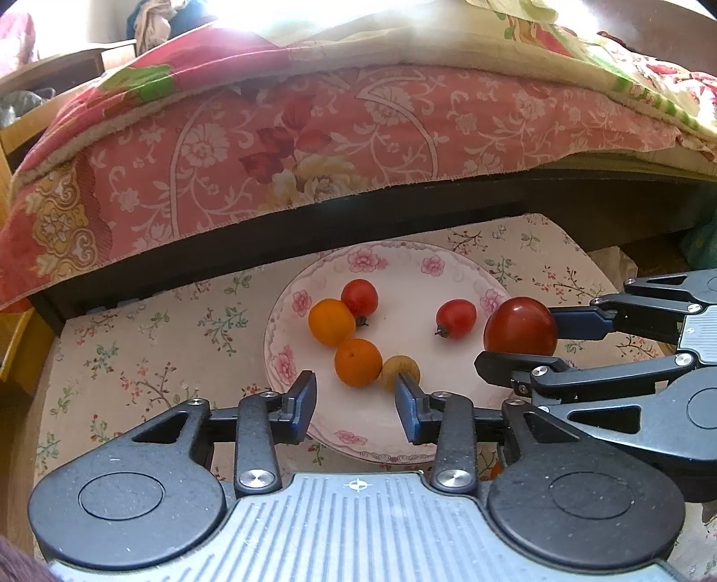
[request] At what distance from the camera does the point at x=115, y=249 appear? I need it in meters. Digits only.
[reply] 0.253
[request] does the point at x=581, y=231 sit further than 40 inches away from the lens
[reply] No
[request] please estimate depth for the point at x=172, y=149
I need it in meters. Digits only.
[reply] 0.233
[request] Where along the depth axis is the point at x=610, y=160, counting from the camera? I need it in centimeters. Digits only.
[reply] 35.0
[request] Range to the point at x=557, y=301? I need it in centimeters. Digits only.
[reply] 27.1
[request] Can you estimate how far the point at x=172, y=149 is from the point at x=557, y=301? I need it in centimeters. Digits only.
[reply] 36.9
